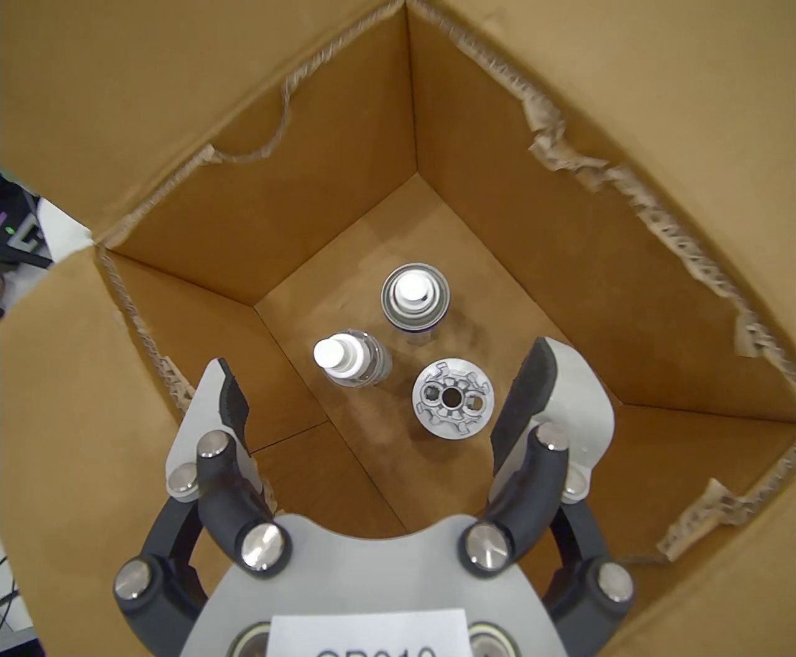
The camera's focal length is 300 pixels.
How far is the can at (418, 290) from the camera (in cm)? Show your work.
Real size ≈ 4.6 cm
Opposite edges: (397, 328), (433, 267)
Size in pixels = √((433 - 397)² + (328 - 267)²) = 71 px
Distance = focal length × real size / size in pixels = 300 × 4.6 / 71 = 19.4 cm
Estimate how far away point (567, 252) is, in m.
0.185
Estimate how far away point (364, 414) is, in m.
0.280
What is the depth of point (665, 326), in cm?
15.3
